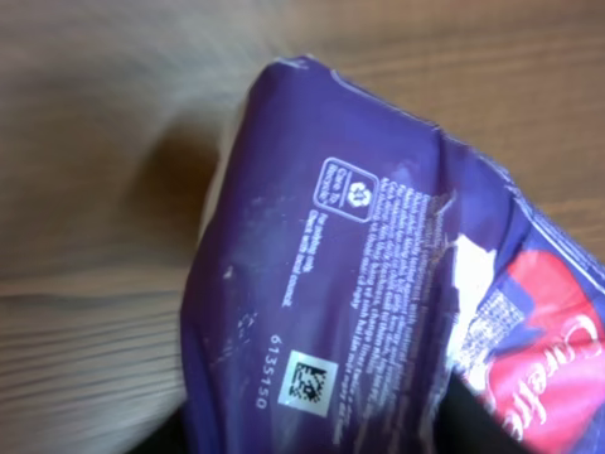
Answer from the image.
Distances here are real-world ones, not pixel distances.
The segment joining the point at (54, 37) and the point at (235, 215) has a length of 116 millimetres.
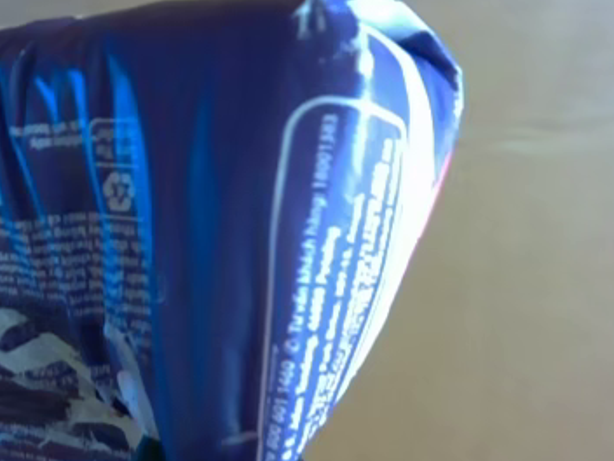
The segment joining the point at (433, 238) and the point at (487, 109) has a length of 72 millimetres.
